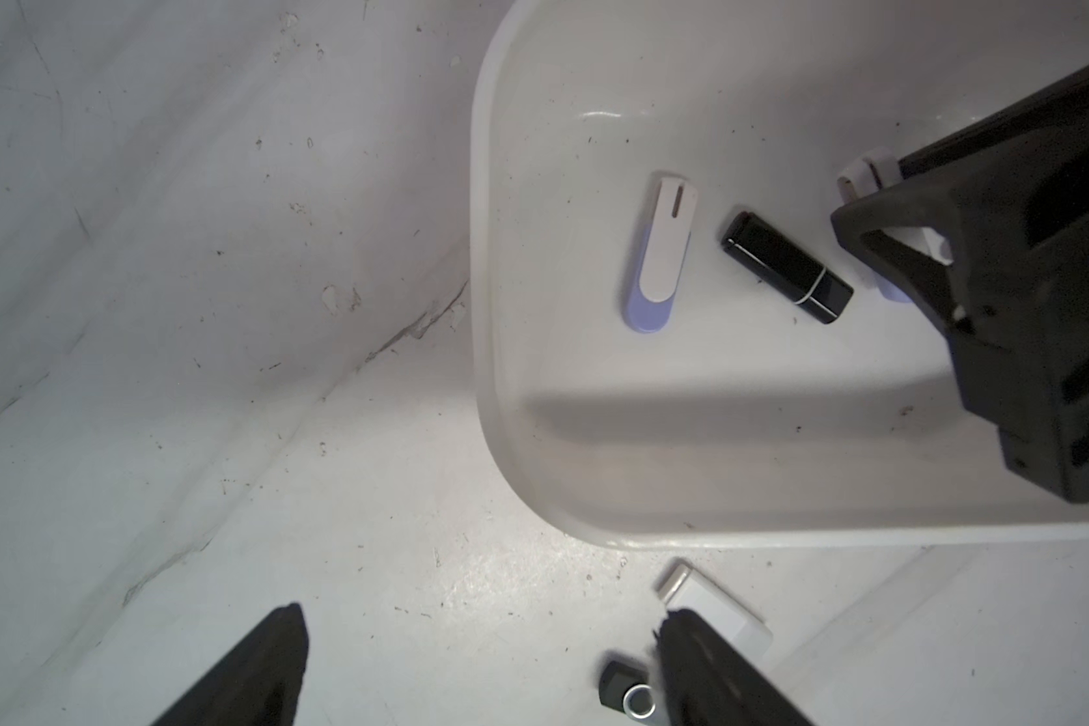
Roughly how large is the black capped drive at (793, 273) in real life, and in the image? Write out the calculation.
Actual span ≈ 5.8 cm
Opposite edges: (730, 225), (843, 310)
Span in the image = √((843 - 730)² + (310 - 225)²) = 141 px
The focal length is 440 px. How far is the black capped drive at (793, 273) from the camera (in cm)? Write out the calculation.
Depth = focal length · actual span / span in the image = 440 · 5.8 / 141 = 18.1 cm
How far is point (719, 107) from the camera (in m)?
0.183
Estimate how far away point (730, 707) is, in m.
0.073
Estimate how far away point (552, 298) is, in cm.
19.0
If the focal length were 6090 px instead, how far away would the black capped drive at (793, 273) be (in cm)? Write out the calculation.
Depth = focal length · actual span / span in the image = 6090 · 5.8 / 141 = 250.5 cm
